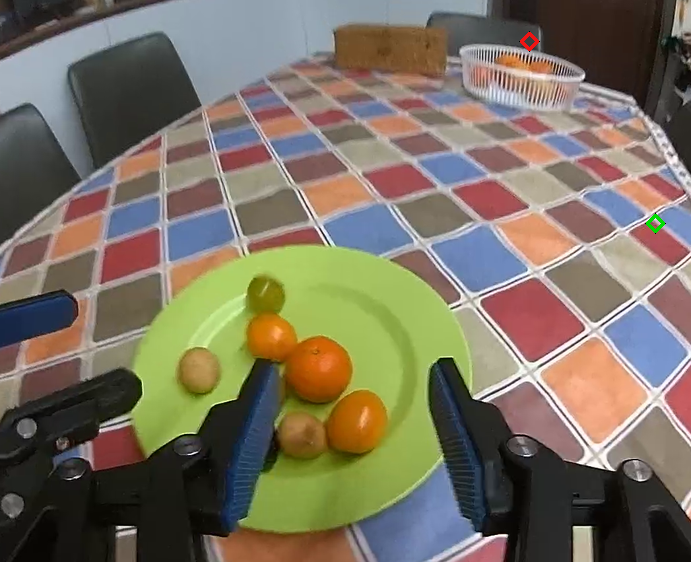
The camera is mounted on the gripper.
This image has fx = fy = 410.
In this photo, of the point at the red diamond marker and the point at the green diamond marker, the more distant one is the point at the red diamond marker.
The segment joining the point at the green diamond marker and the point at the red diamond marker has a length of 0.864 meters.
